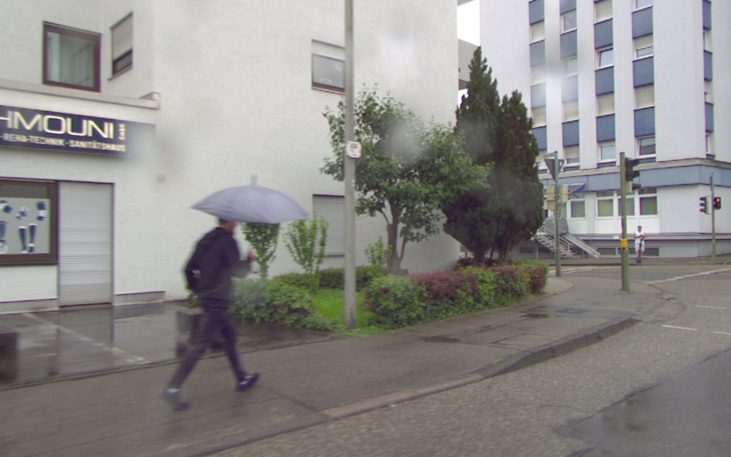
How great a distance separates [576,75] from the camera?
38.9 meters

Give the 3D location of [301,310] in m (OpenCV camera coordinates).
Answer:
(-0.88, 1.07, 8.11)

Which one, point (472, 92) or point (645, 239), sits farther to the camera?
point (645, 239)

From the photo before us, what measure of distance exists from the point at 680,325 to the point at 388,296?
433 cm

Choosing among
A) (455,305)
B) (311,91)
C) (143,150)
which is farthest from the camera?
(311,91)

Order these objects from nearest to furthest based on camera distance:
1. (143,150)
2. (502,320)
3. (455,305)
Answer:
(502,320)
(455,305)
(143,150)

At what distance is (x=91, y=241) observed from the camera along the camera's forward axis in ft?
32.5

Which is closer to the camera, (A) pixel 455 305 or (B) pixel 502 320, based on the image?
(B) pixel 502 320

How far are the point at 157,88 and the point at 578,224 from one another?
33200mm

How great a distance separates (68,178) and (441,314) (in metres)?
6.49

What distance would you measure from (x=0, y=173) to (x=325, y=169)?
545cm

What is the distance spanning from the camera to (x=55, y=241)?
9458 millimetres

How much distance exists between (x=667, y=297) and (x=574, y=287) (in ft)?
5.96

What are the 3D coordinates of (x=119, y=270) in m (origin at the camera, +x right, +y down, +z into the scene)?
(-4.34, 0.72, 10.18)

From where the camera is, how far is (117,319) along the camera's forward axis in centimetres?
1018

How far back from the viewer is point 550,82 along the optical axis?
132 feet

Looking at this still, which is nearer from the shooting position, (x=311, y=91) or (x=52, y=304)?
(x=52, y=304)

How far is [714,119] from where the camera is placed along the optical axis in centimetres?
3461

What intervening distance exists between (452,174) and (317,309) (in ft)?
12.9

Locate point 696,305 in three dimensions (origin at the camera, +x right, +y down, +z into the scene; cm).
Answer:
(600, 135, 1166)

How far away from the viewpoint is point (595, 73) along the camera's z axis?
37.9 m

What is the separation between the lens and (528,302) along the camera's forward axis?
1176cm

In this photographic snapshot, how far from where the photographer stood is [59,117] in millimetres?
9262
